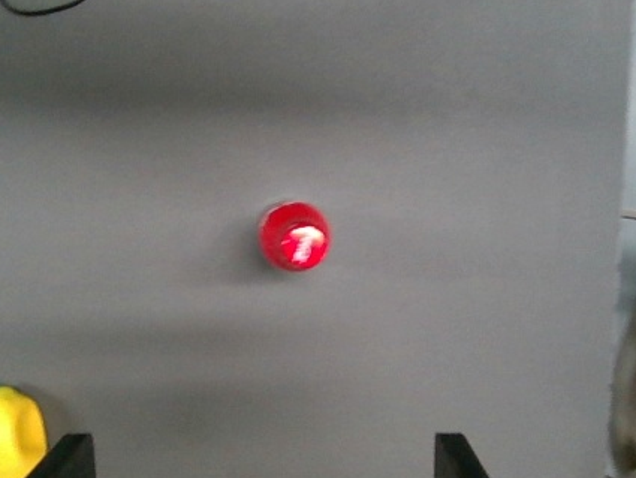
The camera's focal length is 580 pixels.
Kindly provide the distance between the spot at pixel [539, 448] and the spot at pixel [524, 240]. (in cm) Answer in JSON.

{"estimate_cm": 20.7}

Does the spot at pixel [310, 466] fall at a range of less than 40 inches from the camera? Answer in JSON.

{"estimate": true}

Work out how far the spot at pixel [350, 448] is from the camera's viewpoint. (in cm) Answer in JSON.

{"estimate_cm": 54.7}

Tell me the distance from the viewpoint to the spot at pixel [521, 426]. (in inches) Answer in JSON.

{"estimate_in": 22.4}

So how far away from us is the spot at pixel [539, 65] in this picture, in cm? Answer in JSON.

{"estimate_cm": 54.8}

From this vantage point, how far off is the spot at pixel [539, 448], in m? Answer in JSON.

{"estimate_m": 0.573}

